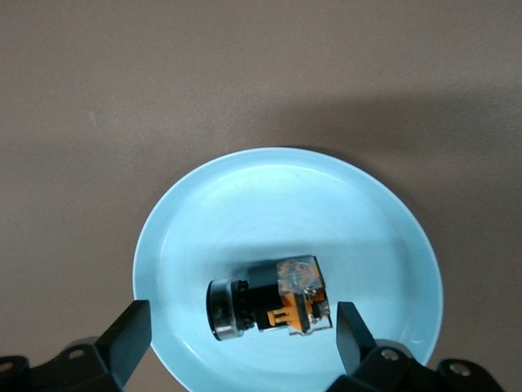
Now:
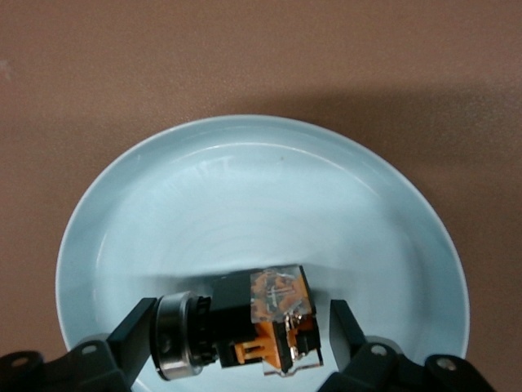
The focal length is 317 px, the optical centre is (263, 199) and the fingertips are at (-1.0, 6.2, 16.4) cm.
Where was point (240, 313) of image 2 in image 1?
[270, 290]
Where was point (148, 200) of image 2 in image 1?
[198, 210]
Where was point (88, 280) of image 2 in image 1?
[154, 269]
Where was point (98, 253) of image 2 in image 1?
[161, 249]
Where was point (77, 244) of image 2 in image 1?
[146, 245]
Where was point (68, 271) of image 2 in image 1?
[141, 263]
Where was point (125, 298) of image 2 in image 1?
[181, 282]
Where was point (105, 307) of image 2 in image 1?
[166, 289]
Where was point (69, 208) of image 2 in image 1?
[138, 218]
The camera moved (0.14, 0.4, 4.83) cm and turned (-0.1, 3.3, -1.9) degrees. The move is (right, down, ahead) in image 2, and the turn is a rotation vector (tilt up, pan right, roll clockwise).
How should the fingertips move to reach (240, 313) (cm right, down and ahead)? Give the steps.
In image 1: (270, 290)
Lens distortion: small
Without the rotation = (270, 290) rotated by (0.1, -3.3, 1.9) degrees = (249, 289)
Parallax in y = 289 - 313 = -24 px
Pixels from centre = 289 - 199 = 90 px
Depth = (focal length * move down - pixels from centre * move ahead) / parallax = (317 * 0.4 - 90 * 4.83) / (-24) = (126.8 - 434.7) / (-24) = -307.9 / (-24) = 12.8 cm
Right of the camera = (x - centre x) * depth / focal length = (240 - 263) * 12.8 / 317 = -0.9 cm
Down from the camera = (y - centre y) * depth / focal length = (313 - 199) * 12.8 / 317 = 4.6 cm
From the fingertips = (right, down, depth) - fingertips = (-0.9, 4.6, 12.8) - (-1.0, 6.2, 16.4) = (0.1, -1.6, -3.6) cm
Between the fingers? no
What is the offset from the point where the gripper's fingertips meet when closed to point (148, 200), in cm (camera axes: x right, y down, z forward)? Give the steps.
In image 1: (198, 210)
Lens distortion: small
Without the rotation = (198, 210) rotated by (0.1, -3.3, 1.9) degrees = (178, 207)
Parallax in x = 178 - 148 = 30 px
Pixels from centre = 178 - 263 = -85 px
Depth = (focal length * move right - pixels from centre * move ahead) / parallax = (317 * 0.14 - (-85) * 4.83) / 30 = (44.38 - (-410.55)) / 30 = 454.93 / 30 = 15.2 cm
Right of the camera = (x - centre x) * depth / focal length = (148 - 263) * 15.2 / 317 = -5.5 cm
Down from the camera = (y - centre y) * depth / focal length = (200 - 199) * 15.2 / 317 = 0.0 cm
From the fingertips = (right, down, depth) - fingertips = (-5.5, 0.0, 15.2) - (-1.0, 6.2, 16.4) = (-4.5, -6.2, -1.2) cm
Between the fingers? no
